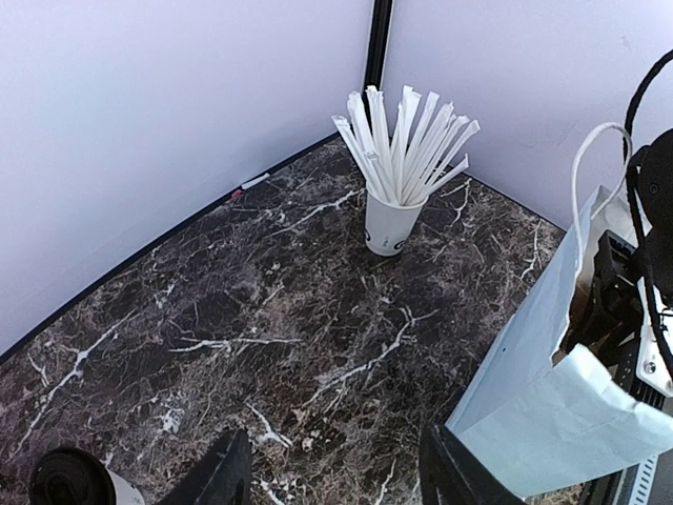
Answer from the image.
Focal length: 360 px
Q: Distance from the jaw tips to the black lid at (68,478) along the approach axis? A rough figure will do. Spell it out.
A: Five centimetres.
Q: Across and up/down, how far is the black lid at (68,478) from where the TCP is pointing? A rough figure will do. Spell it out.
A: Twenty-one centimetres left, sixteen centimetres down.
